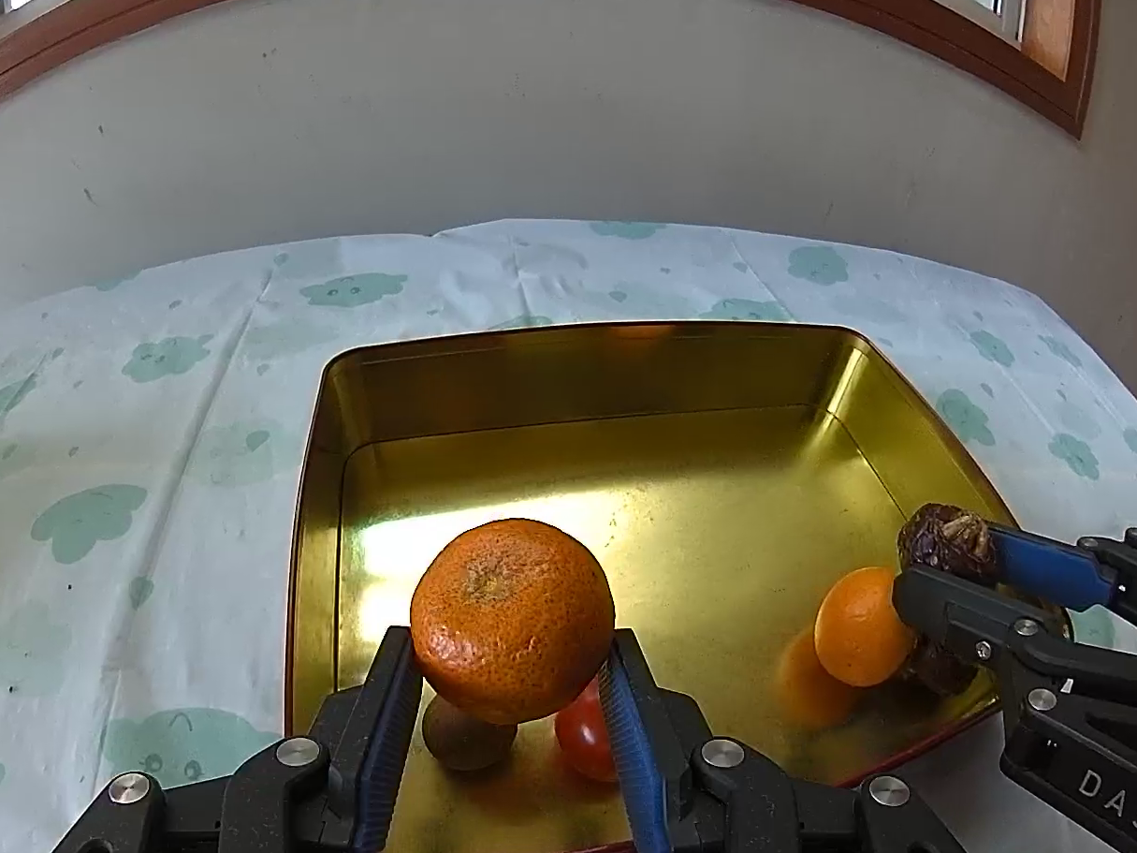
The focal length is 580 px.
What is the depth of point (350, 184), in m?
0.47
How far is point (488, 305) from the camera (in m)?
0.32
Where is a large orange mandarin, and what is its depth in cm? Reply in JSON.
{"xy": [511, 617], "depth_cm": 10.2}
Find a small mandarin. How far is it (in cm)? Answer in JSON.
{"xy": [859, 626], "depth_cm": 15.0}
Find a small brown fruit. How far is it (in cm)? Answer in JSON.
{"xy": [467, 744], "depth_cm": 14.2}
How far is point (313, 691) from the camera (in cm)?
13.4
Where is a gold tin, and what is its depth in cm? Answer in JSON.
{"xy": [597, 381], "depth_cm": 23.5}
